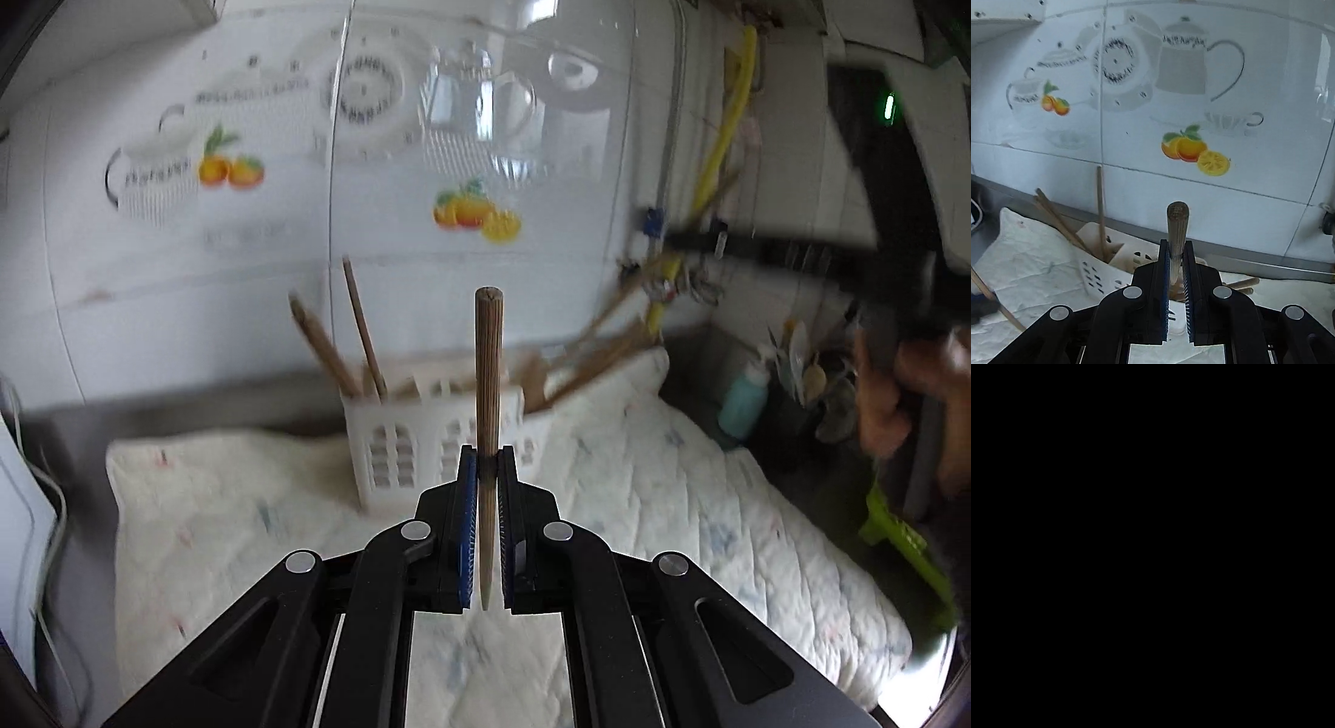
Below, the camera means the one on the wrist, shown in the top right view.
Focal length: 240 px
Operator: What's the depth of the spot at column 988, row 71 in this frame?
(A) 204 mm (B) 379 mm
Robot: B
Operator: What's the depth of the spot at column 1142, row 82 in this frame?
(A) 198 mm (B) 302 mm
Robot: B
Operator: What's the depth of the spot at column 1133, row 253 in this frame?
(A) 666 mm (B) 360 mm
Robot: B
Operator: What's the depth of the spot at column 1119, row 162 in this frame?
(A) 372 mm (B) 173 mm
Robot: A
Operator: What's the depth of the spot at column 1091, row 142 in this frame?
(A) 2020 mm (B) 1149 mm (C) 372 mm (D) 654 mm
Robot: C
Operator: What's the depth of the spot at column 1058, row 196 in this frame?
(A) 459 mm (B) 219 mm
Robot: A
